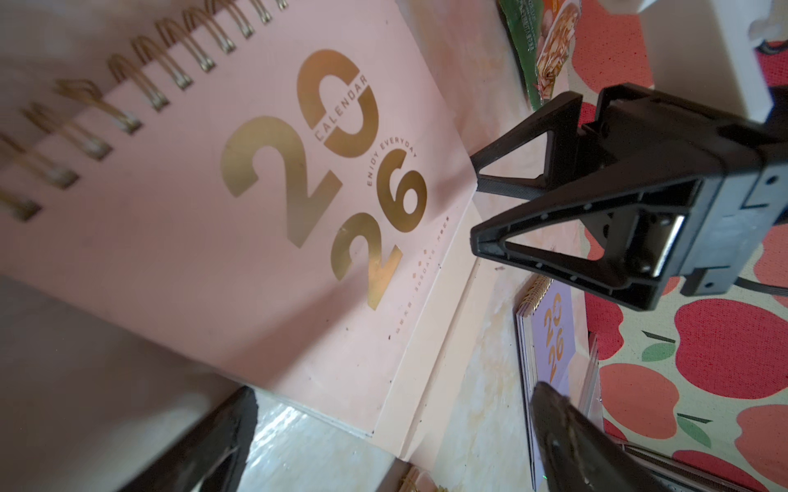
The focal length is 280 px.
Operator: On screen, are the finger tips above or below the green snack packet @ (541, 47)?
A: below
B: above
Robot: A
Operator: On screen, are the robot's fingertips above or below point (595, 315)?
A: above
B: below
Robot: B
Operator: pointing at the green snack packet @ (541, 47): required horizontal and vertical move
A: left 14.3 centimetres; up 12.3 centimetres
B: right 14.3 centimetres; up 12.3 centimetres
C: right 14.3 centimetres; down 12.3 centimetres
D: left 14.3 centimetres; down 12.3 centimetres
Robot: B
